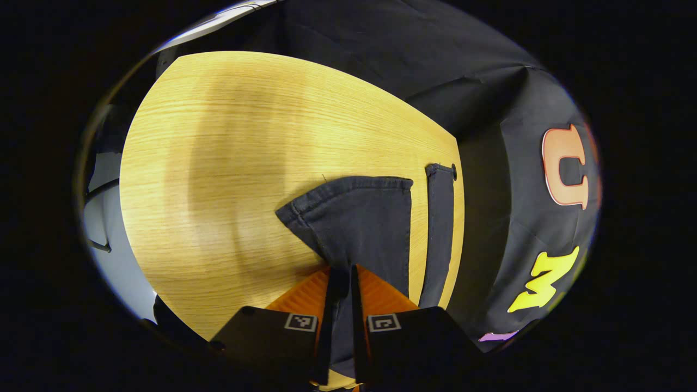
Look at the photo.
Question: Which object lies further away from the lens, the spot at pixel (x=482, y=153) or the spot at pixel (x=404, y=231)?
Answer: The spot at pixel (x=482, y=153) is further.

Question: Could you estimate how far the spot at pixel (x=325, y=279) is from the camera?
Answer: It's roughly 11.5 centimeters from the lens.

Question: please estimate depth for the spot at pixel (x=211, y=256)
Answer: It's 8.7 centimeters away.

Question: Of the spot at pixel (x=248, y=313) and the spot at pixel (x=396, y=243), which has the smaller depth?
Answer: The spot at pixel (x=248, y=313), by the look of it.

